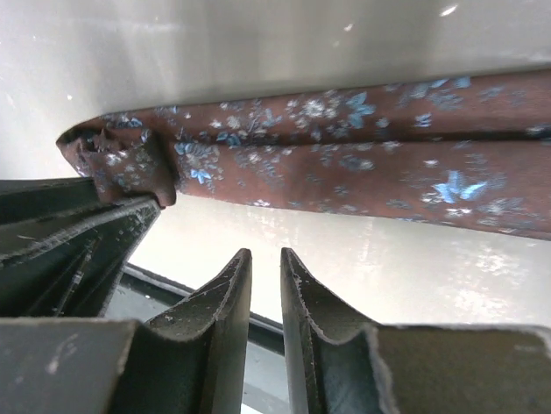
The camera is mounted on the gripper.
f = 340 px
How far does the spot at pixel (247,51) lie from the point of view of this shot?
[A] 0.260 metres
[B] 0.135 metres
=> [B]
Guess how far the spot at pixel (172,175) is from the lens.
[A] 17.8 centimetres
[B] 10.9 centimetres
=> [A]
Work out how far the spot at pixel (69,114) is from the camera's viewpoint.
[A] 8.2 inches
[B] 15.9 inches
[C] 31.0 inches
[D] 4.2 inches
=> [A]
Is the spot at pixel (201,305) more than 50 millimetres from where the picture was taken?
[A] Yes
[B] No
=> [A]
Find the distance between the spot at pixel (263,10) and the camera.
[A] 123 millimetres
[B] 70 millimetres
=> [A]
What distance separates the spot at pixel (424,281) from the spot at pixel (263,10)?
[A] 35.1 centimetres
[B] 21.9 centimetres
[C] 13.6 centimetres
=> [C]
